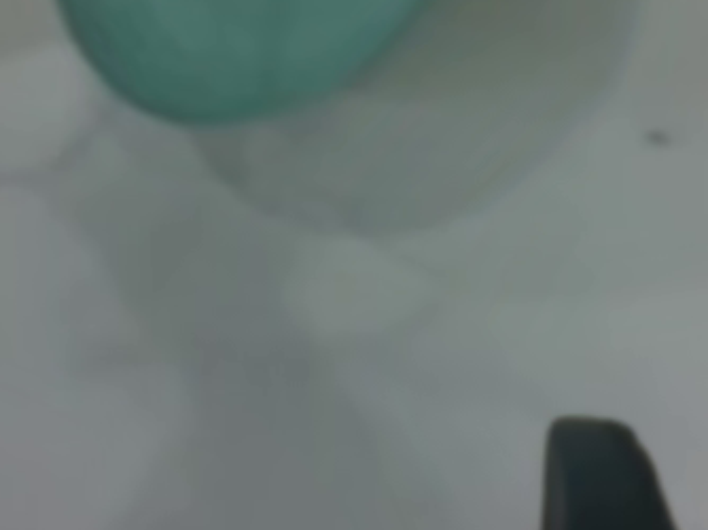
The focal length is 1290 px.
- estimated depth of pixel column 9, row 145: 57.0 centimeters
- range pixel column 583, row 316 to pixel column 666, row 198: 4.9 centimeters
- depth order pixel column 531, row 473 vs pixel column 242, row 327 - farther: pixel column 242, row 327
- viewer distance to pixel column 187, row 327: 49.7 centimeters
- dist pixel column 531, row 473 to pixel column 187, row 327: 14.8 centimeters
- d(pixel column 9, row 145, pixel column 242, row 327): 16.0 centimeters
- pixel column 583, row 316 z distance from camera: 43.4 centimeters
